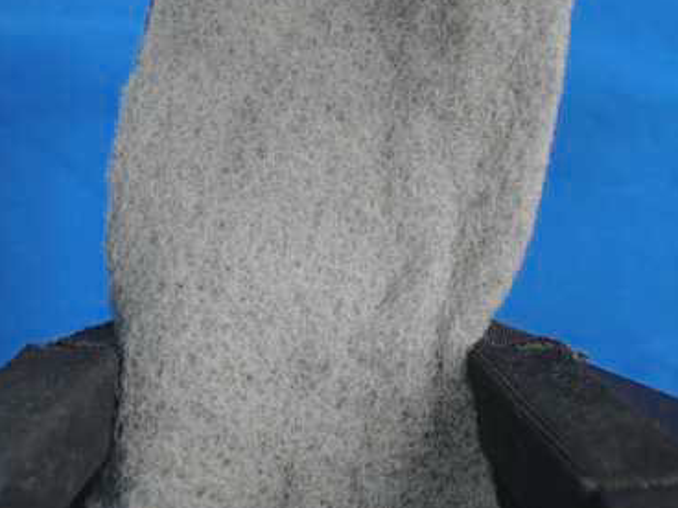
Estimate how far from the lens the spot at (330, 479) is. Give it in cm.

13.3 centimeters

which one closer to camera, the spot at (258, 221) or the spot at (566, 462)?

The spot at (566, 462)

Please estimate how far the spot at (566, 462) lies from the spot at (330, 479). Give it in cm.

3.7 centimeters

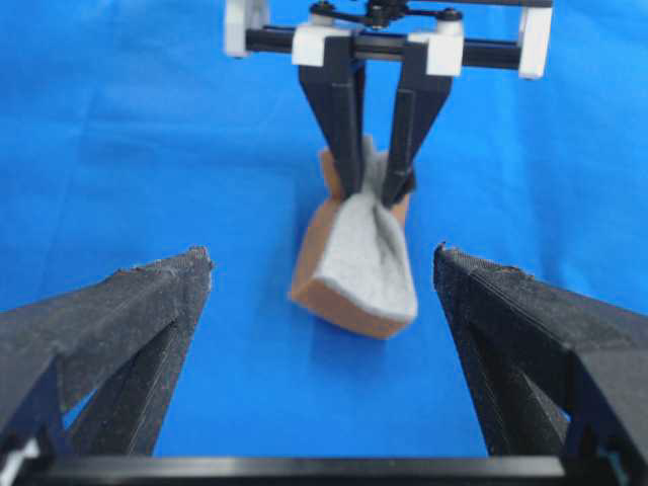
Estimate how far from the lens the spot at (55, 153) is. Give it in cm.

41.7 centimeters

which one closer to camera, the spot at (638, 239) or the spot at (583, 465)?

The spot at (583, 465)

Please estimate how far the spot at (638, 239) lies from the spot at (55, 153). Give it in cm.

36.3 centimeters

